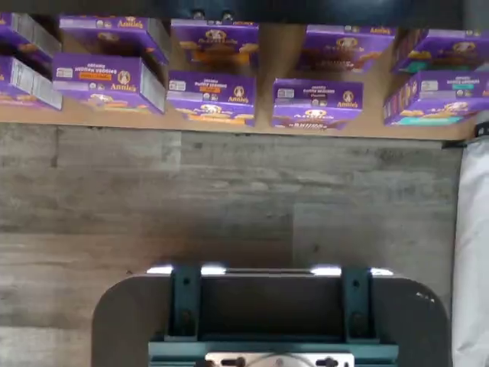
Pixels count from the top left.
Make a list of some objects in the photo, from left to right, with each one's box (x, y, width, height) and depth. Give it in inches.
- purple snack box: [0, 57, 62, 53]; 30.0 in
- purple snack box: [0, 12, 61, 59]; 30.9 in
- purple snack box: [53, 53, 112, 61]; 28.6 in
- purple snack box: [60, 16, 111, 49]; 30.0 in
- purple snack box: [167, 70, 88, 56]; 28.5 in
- purple snack box: [172, 19, 87, 48]; 31.4 in
- purple snack box: [272, 79, 91, 50]; 28.6 in
- purple snack box: [297, 25, 100, 47]; 31.0 in
- purple snack box: [384, 70, 105, 56]; 28.4 in
- purple snack box: [393, 29, 96, 44]; 31.1 in

